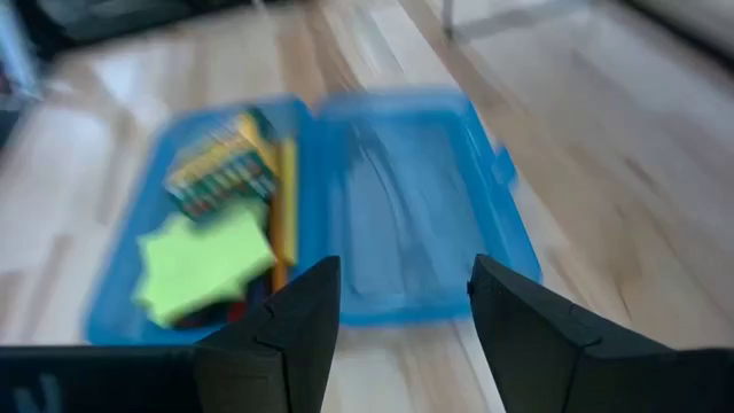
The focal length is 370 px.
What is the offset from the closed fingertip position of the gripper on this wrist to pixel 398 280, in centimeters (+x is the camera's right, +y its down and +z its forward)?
(0.8, 3.1, 14.7)

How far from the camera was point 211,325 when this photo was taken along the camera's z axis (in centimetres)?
24.7

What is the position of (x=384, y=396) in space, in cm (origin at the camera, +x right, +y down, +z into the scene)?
(0.8, 10.7, 21.3)

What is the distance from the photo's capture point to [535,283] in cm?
8.6

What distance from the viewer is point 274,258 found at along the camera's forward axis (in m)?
0.256

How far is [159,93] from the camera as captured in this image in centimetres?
45.9

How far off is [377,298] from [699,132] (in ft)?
0.975

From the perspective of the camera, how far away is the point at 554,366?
0.212ft

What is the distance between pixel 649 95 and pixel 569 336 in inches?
14.84

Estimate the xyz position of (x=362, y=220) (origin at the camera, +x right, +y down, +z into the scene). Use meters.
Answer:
(-0.006, 0.009, 0.291)

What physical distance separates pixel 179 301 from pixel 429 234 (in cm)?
17.1

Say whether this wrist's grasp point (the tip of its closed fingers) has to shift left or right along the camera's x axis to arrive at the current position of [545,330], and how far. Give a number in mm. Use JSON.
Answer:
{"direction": "right", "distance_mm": 21}

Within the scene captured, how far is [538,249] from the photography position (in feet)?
0.848

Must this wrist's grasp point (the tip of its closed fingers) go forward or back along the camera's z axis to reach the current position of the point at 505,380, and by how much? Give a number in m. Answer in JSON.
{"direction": "back", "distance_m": 0.026}

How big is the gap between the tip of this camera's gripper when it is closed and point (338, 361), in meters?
0.145

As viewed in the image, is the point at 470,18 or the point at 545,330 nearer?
the point at 545,330

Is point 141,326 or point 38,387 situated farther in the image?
point 141,326

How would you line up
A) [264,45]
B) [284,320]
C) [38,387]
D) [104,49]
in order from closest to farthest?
[38,387]
[284,320]
[264,45]
[104,49]

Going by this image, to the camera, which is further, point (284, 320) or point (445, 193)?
point (445, 193)

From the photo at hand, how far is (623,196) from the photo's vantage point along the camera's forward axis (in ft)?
0.906

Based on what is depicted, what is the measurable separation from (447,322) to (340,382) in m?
0.075

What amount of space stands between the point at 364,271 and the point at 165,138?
0.221 m

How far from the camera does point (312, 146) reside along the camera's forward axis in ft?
1.082

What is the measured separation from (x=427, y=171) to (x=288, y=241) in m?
0.128

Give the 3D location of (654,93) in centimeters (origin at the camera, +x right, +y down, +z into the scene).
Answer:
(26.1, -10.6, 34.1)

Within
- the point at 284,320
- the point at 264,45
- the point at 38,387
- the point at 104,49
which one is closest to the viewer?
the point at 38,387

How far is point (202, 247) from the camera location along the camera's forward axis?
9.83 inches
